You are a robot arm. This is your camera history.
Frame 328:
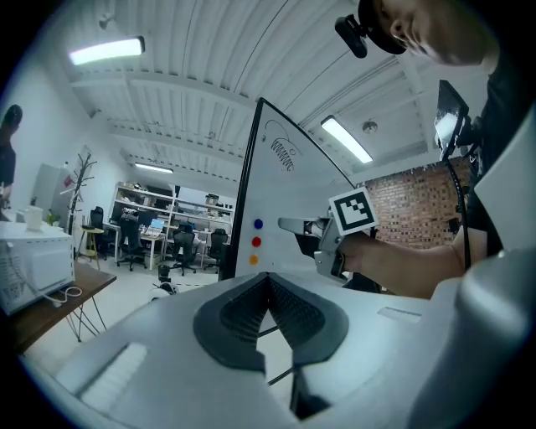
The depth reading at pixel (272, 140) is 0.44 m.
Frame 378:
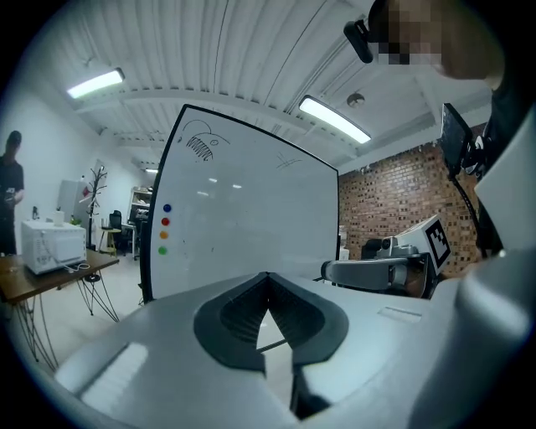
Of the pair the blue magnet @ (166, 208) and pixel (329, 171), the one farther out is pixel (329, 171).
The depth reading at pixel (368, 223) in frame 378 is 1.93 m.
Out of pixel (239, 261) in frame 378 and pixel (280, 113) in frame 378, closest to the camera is pixel (239, 261) in frame 378.
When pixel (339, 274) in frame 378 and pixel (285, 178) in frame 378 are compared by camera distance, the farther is pixel (285, 178) in frame 378.
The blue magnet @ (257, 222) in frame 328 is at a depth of 0.37 m.
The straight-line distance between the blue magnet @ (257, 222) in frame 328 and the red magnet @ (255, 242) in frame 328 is 0.06 m.
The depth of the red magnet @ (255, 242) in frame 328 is 0.36 m.
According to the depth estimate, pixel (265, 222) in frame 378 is 0.63 m from the camera.
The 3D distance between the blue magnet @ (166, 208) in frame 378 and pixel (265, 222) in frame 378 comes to 0.44 m.
